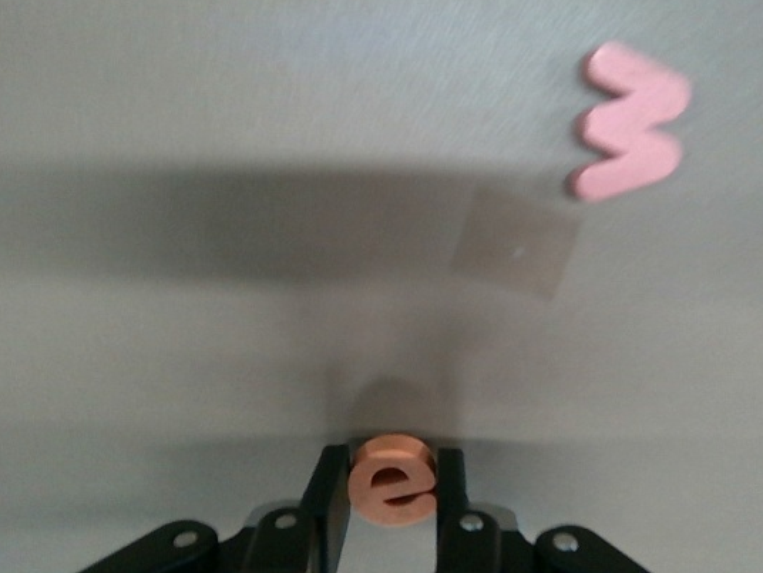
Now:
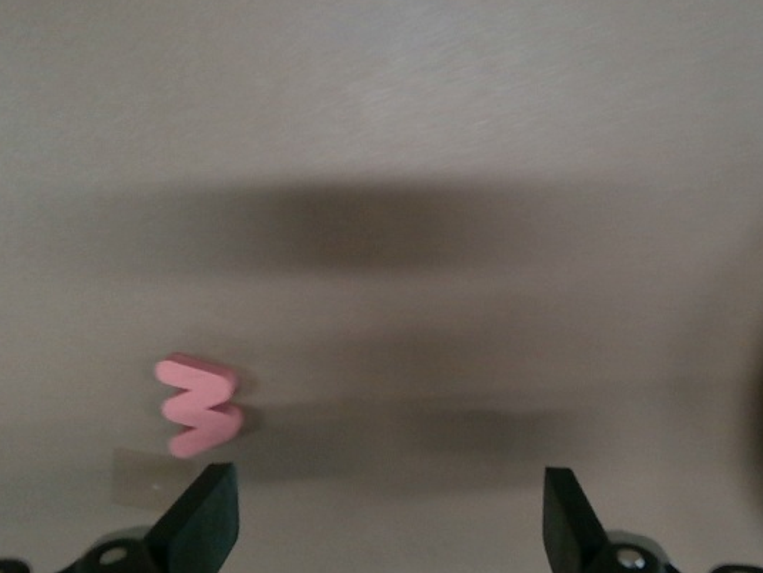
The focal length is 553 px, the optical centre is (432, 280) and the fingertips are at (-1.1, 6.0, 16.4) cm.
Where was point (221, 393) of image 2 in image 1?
[672, 104]
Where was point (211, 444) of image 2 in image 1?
[639, 180]
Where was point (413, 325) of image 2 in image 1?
out of view
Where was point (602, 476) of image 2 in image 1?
out of view
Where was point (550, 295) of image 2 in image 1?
out of view
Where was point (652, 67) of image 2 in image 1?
out of view
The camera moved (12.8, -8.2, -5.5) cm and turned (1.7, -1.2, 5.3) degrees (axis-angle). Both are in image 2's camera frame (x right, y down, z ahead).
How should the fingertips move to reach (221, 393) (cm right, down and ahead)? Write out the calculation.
Match in image 1: (672, 104)
Lens distortion: small
Corrected for the turn = (672, 104) rotated by (-1.7, 1.2, -5.3) degrees = (667, 99)
Disparity in x = 667 - 221 = 446 px
Pixels from centre = 667 - 432 = 235 px
Depth = (focal length * move right - pixels from centre * move ahead) / disparity = (553 * 12.8 - 235 * (-5.5)) / 446 = (7078.4 - (-1292.5)) / 446 = 8370.9 / 446 = 18.8 cm
Right of the camera = (x - centre x) * depth / focal length = (221 - 432) * 18.8 / 553 = -7.2 cm
Down from the camera = (y - centre y) * depth / focal length = (393 - 280) * 18.8 / 553 = 3.8 cm
From the fingertips = (right, down, depth) - fingertips = (-7.2, 3.8, 18.8) - (-1.1, 6.0, 16.4) = (-6.1, -2.2, 2.4) cm
Between the fingers? no
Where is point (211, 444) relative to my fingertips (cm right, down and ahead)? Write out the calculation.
Match in image 1: (639, 180)
Lens distortion: small
Corrected for the turn = (639, 180) rotated by (-1.7, 1.2, -5.3) degrees = (642, 177)
Disparity in x = 642 - 211 = 431 px
Pixels from centre = 642 - 432 = 210 px
Depth = (focal length * move right - pixels from centre * move ahead) / disparity = (553 * 12.8 - 210 * (-5.5)) / 431 = (7078.4 - (-1155)) / 431 = 8233.4 / 431 = 19.1 cm
Right of the camera = (x - centre x) * depth / focal length = (211 - 432) * 19.1 / 553 = -7.6 cm
Down from the camera = (y - centre y) * depth / focal length = (444 - 280) * 19.1 / 553 = 5.7 cm
From the fingertips = (right, down, depth) - fingertips = (-7.6, 5.7, 19.1) - (-1.1, 6.0, 16.4) = (-6.5, -0.3, 2.7) cm
Between the fingers? no
